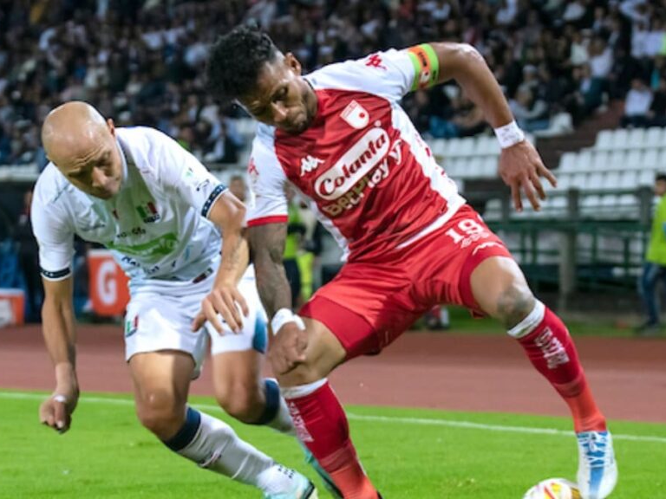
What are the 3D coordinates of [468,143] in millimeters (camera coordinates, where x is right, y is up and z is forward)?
(2203, 1724, 25126)

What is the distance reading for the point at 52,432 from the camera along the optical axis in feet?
36.9

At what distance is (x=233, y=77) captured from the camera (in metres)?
6.38

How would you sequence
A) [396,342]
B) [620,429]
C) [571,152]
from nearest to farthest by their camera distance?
[620,429], [396,342], [571,152]

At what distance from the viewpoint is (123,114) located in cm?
3158

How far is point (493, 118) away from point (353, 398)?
676cm

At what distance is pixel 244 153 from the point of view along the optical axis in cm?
2807

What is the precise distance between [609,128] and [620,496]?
698 inches

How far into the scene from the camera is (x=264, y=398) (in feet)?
24.4

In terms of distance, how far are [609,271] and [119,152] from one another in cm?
1572

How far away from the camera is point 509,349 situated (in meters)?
18.4

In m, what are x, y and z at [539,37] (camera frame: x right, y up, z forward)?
(3.39, 3.48, 25.38)

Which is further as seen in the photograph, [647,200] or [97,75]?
[97,75]

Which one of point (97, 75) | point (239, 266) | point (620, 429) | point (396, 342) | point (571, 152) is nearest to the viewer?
point (239, 266)

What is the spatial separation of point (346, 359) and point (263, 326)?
0.99 meters

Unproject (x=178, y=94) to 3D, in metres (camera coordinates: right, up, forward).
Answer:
(-3.12, 3.12, 31.18)

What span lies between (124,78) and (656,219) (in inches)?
670

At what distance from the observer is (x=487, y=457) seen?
30.6 feet

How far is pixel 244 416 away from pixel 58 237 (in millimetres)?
1249

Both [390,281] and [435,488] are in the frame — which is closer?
[390,281]

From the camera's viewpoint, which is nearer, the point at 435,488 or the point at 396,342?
the point at 435,488

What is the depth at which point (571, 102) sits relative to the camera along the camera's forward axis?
24.8 meters

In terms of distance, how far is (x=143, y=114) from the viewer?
101 ft
